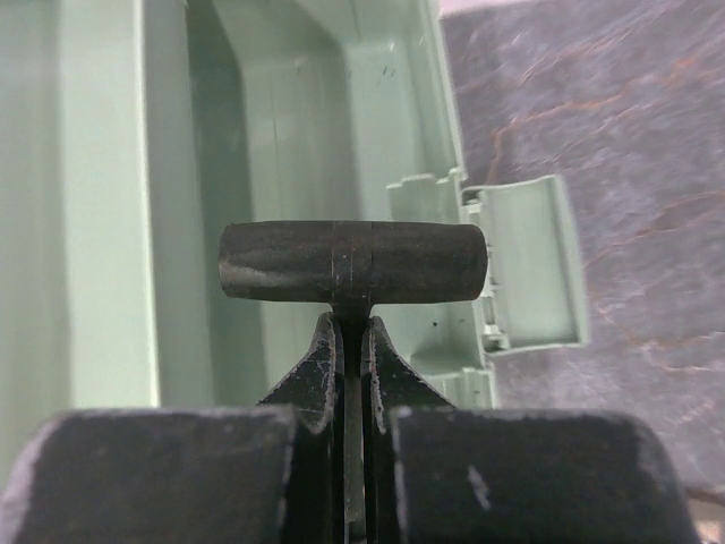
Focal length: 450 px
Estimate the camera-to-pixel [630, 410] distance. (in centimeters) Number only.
31
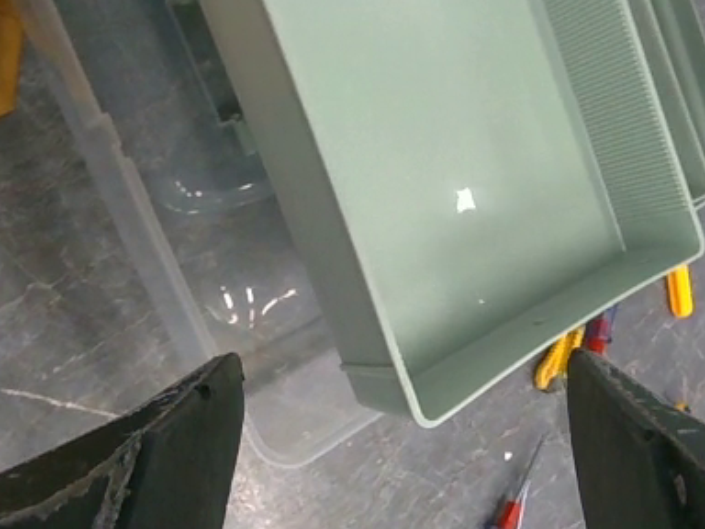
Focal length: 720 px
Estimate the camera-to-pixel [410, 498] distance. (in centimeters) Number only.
49
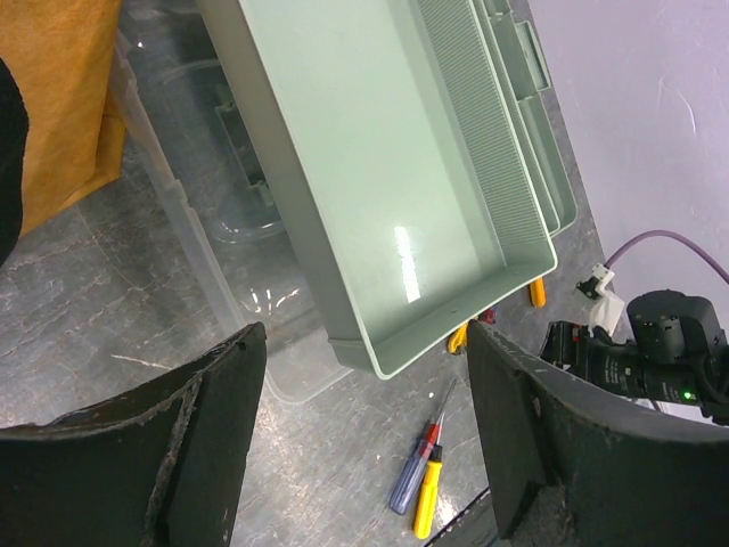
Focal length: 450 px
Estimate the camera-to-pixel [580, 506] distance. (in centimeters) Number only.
7
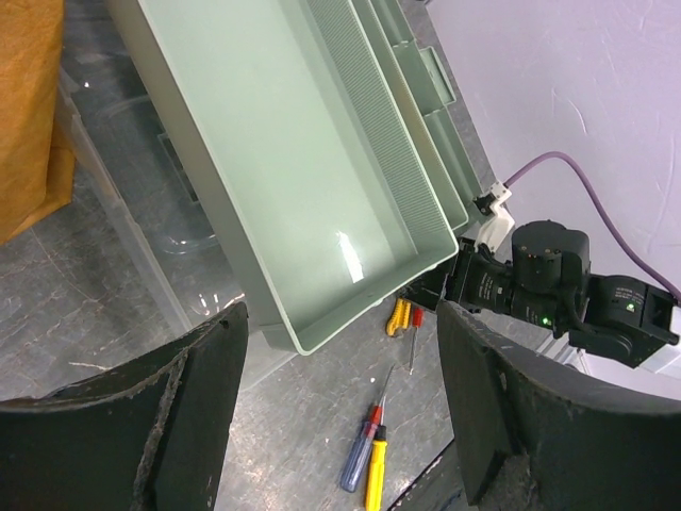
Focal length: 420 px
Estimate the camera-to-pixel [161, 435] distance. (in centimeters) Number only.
8
